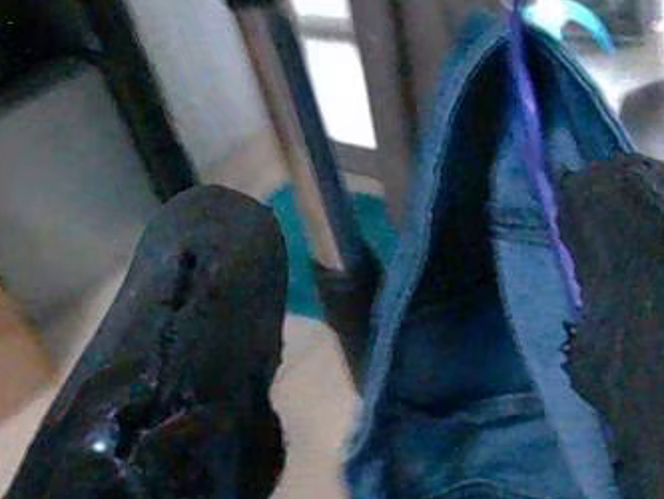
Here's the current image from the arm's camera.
Let me know the depth of the spot at pixel column 200, row 210.
Options: 9 cm | 6 cm
Answer: 9 cm
Based on this photo, what's the distance between the spot at pixel column 529, row 84 and the spot at pixel column 200, row 210?
Options: 17 cm | 9 cm | 12 cm | 6 cm
Answer: 12 cm
distance camera the spot at pixel column 164, row 212
Options: 9 cm | 2 cm | 3 cm | 5 cm
Answer: 9 cm
Would you say the spot at pixel column 112, row 352 is behind the spot at pixel column 529, row 84, depth-wise, from the camera's view?
Options: No | Yes
Answer: No
